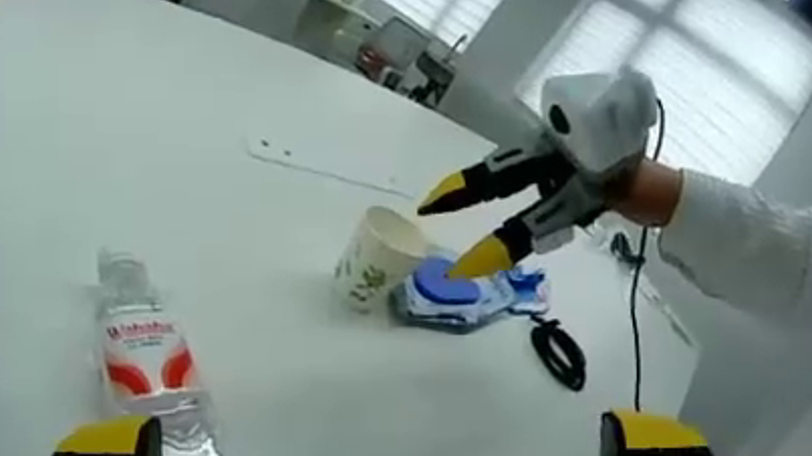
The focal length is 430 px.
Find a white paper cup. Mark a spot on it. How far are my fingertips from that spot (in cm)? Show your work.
Where the fingertips would meet: at (373, 397), depth ≈ 12.4 cm
White paper cup: at (375, 267), depth ≈ 35.9 cm
Forward = object depth - fingertip depth = 35.9 - 12.4 = 23.5 cm
Right of the fingertips ≈ -0.3 cm
Down from the fingertips ≈ -2.2 cm
Straight-line distance = sqrt(forward^2 + right^2 + down^2) = sqrt(23.5^2 + (-0.3)^2 + (-2.2)^2) = 23.6 cm
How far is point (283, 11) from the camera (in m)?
1.459
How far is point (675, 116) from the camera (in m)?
2.057
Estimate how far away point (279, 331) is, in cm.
31.5
